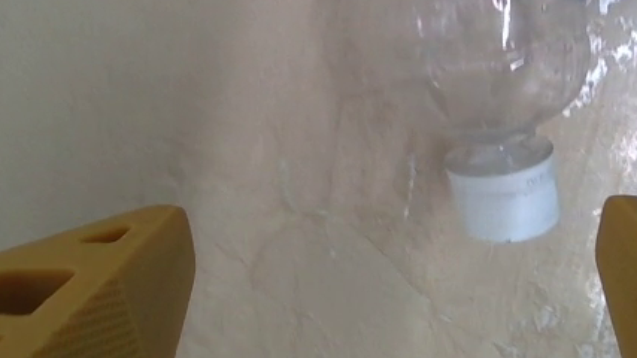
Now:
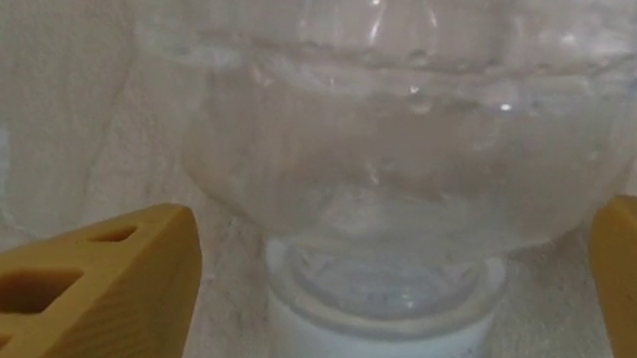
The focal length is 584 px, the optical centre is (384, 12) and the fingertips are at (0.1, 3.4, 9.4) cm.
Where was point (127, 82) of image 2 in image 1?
[341, 119]
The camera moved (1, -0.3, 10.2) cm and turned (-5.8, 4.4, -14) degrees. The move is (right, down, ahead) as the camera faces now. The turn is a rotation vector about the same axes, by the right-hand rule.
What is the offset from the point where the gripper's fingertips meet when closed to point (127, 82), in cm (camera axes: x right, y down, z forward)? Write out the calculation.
Same point in image 1: (341, 119)
Lens distortion: small
Without the rotation = (341, 119) rotated by (5.8, -4.4, 14) degrees = (279, 41)
Shift in x = 279 − 127 = 152 px
Pixels from centre = 279 − 384 = -105 px
Depth = (focal length × move right − pixels from centre × move ahead) / shift = (584 × 1 − (-105) × 10.2) / 152 = (584 − (-1071)) / 152 = 1655 / 152 = 10.9 cm
Right of the camera = (x − centre x) × depth / focal length = (127 − 384) × 10.9 / 584 = -4.8 cm
Down from the camera = (y − centre y) × depth / focal length = (82 − 12) × 10.9 / 584 = 1.3 cm
Offset = (right, down, depth) − fingertips = (-4.8, 1.3, 10.9) − (0.1, 3.4, 9.4) = (-4.9, -2.1, 1.5) cm
Between the fingers? no
